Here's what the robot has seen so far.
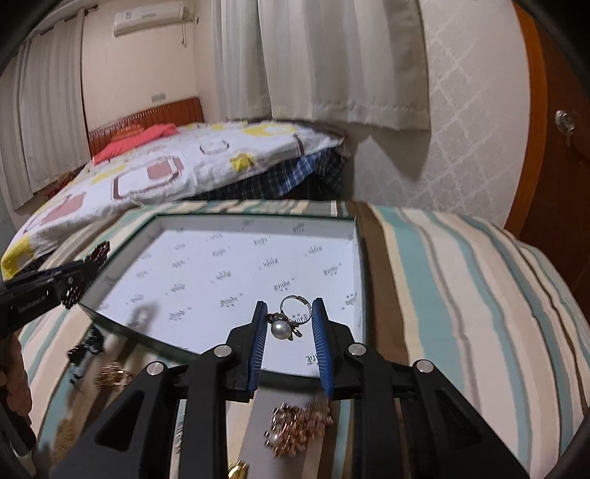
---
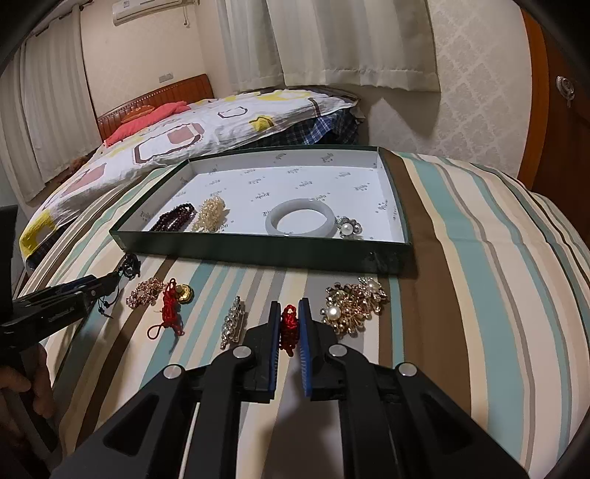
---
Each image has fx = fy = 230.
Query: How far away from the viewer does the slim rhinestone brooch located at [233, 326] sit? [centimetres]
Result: Roughly 14.8 centimetres
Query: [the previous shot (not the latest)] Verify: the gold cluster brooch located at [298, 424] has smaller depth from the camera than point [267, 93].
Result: Yes
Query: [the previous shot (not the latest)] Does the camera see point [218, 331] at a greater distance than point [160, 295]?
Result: No
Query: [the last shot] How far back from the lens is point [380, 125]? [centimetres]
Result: Roughly 78.9 centimetres
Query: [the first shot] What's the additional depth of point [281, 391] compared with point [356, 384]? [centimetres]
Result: Roughly 8.8 centimetres
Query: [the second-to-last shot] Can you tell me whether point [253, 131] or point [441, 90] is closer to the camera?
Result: Point [441, 90]
